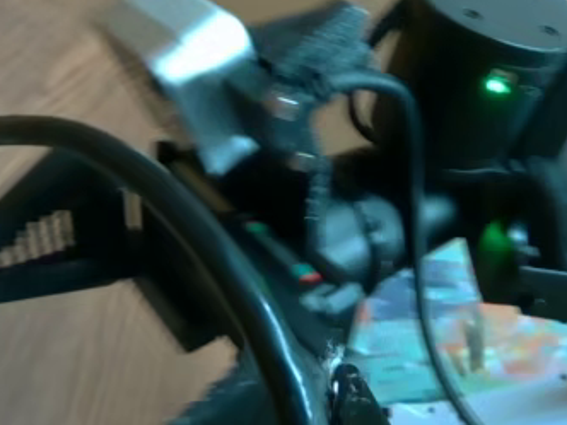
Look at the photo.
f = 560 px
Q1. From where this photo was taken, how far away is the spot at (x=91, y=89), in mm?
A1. about 676 millimeters

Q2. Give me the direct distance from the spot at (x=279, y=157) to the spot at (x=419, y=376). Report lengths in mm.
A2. about 1350 millimeters

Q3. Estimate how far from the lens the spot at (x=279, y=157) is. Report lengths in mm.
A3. about 149 millimeters

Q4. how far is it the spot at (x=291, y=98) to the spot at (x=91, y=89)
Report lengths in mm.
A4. about 599 millimeters

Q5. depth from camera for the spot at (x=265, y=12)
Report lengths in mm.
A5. about 794 millimeters

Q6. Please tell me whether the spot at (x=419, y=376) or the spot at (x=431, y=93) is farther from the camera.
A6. the spot at (x=419, y=376)

